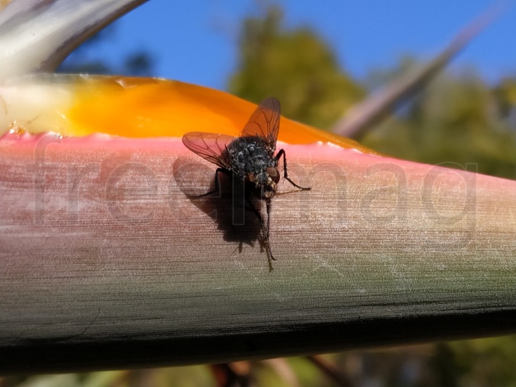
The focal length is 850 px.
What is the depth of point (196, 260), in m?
0.049
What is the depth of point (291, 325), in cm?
5.0
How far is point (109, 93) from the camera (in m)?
0.061
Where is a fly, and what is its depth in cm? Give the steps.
Position in the image: (248, 157)
Endpoints: (238, 136), (275, 259)
Span in the image = sqrt((275 - 238)^2 + (259 - 136)^2) = 128 px
Real span: about 1.0 cm
Depth = focal length * real span / span in the image = 850 * 1.0 / 128 = 6.6 cm
